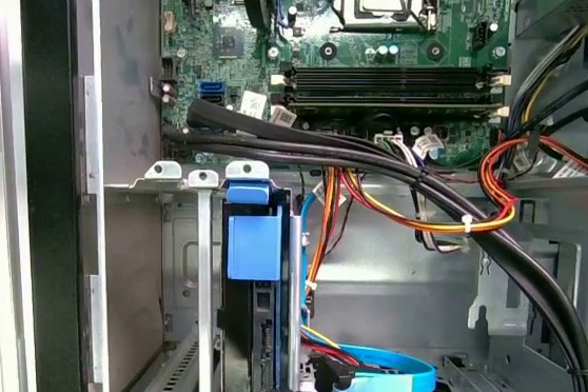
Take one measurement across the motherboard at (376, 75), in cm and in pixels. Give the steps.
Actual size ≈ 23.3 cm
Endpoints: (162, 75), (506, 75)
Size in the image = 506 - 162 = 344 px
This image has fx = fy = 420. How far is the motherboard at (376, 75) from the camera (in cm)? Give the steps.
Depth = focal length * actual size / size in the image = 420 * 23.3 / 344 = 28.4 cm
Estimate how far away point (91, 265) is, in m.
0.16
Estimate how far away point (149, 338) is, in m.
0.28
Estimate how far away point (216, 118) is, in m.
0.24
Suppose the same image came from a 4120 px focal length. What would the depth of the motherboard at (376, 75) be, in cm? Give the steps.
Depth = focal length * actual size / size in the image = 4120 * 23.3 / 344 = 279.1 cm
